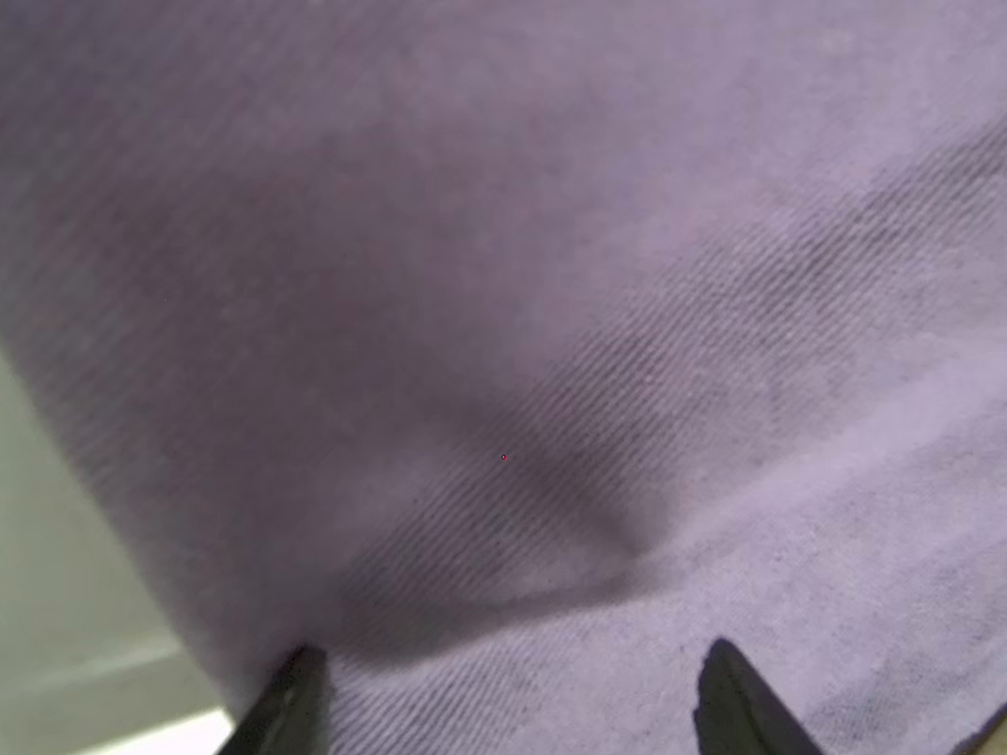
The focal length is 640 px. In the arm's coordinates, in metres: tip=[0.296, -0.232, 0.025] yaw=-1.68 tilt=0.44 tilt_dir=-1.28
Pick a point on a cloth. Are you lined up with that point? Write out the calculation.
Cloth: pixel (642, 206)
Going straight down, the gripper lands at: (494, 653)
Gap right in the picture ≈ 0.018 m
Gap up in the picture ≈ 0.064 m
Picture right, in the arm's axes = (cos(yaw), sin(yaw)) = (cos(-1.68), sin(-1.68)) = (-0.109, -0.994)
Picture up, in the arm's axes = (-sin(yaw), cos(yaw)) = (0.994, -0.109)
Move = gap right × picture right + gap up × picture up = 0.018 × (-0.109, -0.994) + 0.064 × (0.994, -0.109) = (0.062, -0.025) m
Target = tip + move = (0.296, -0.232) + (0.062, -0.025) = (0.358, -0.257) m
Distance to move = √(0.062² + (-0.025)²) = 0.067 m
Lined up (within 0.02 m)? 0.067 ≥ 0.02, so no
